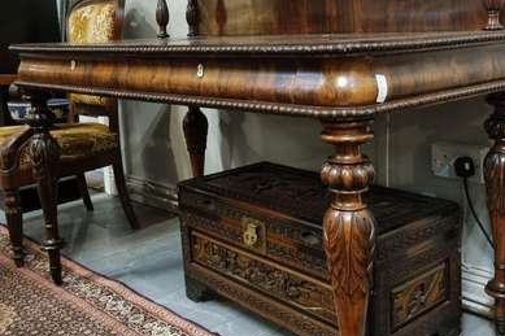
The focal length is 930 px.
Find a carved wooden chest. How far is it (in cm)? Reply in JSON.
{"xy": [291, 271], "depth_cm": 239.7}
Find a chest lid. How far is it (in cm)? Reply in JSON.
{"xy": [309, 196], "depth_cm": 250.5}
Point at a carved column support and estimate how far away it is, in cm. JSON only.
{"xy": [349, 264], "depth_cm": 192.4}
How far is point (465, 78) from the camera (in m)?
2.048
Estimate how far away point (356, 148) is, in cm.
188.8
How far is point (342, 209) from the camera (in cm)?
190.8
